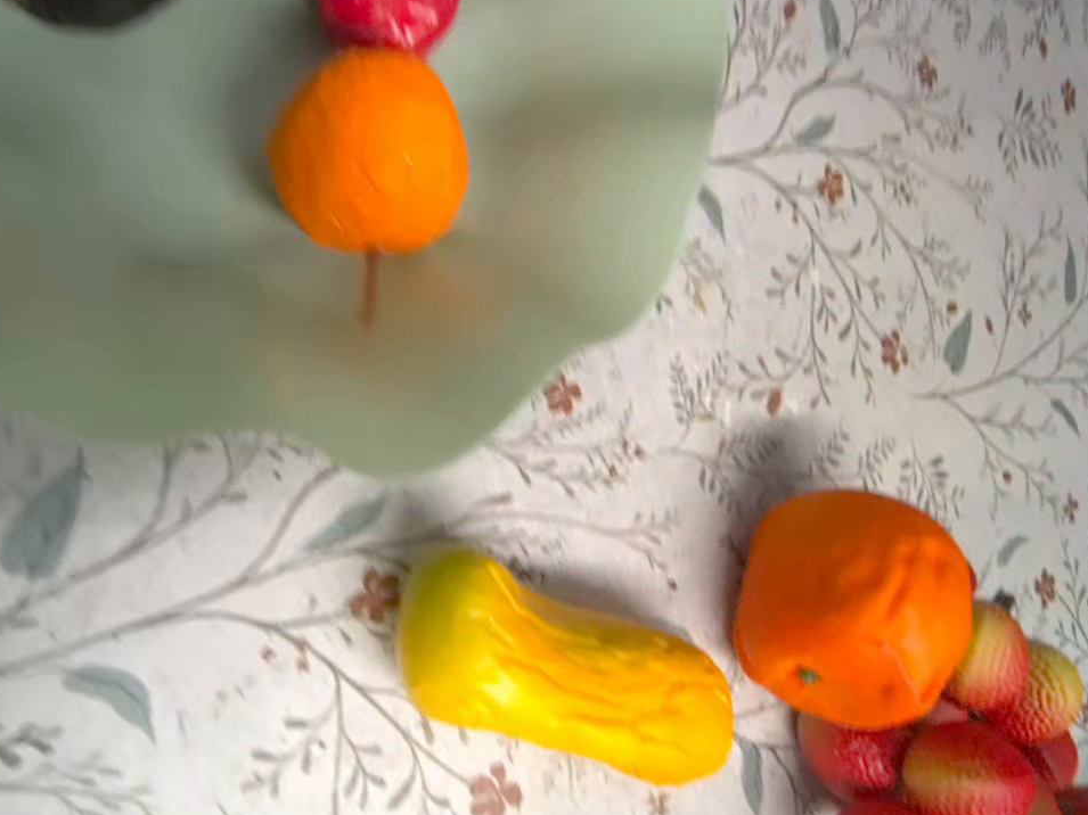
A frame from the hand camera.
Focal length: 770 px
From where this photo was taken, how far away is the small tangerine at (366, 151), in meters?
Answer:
0.185 m
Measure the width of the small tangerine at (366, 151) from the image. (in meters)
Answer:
0.049 m
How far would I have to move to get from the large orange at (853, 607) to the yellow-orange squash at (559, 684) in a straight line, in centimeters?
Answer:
10.3 cm
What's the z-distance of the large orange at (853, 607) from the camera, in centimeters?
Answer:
24.1 cm
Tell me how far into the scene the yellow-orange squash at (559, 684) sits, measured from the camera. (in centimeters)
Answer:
20.6 cm
